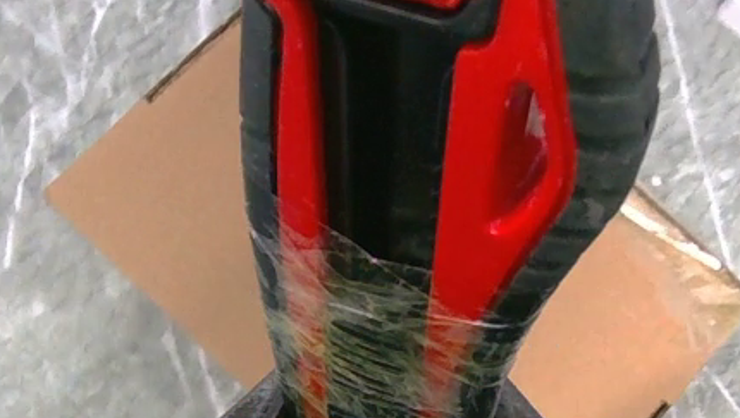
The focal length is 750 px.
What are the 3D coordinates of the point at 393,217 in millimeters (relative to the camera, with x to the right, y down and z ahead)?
(2, 1, 72)

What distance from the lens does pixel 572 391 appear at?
308 millimetres

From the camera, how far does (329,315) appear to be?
8.4 centimetres

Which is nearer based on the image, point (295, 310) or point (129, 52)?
point (295, 310)

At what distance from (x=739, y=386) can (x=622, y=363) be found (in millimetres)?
110

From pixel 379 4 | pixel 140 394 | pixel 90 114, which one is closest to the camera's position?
pixel 379 4

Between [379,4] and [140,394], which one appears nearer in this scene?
[379,4]

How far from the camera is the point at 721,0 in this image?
16.80 inches

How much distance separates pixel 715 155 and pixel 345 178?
38.6cm

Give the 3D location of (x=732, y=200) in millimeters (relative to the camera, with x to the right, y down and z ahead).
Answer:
(200, -5, 398)

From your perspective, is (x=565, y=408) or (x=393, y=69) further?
(x=565, y=408)

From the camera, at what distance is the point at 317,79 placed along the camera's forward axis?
6.6 centimetres

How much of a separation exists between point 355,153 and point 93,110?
36.2cm

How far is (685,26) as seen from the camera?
0.42 meters

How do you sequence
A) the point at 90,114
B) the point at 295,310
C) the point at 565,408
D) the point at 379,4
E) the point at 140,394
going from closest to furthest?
1. the point at 379,4
2. the point at 295,310
3. the point at 565,408
4. the point at 140,394
5. the point at 90,114

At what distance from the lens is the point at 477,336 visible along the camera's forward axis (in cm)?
7.9

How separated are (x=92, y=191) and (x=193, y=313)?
0.07 meters

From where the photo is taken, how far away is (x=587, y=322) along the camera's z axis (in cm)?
31.5

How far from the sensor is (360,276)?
0.255ft

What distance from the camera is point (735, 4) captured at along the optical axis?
0.41 m

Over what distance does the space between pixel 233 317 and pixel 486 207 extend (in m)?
0.26

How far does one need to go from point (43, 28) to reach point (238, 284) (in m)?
0.19

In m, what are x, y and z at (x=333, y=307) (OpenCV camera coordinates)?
(-0.004, 0.011, 0.082)
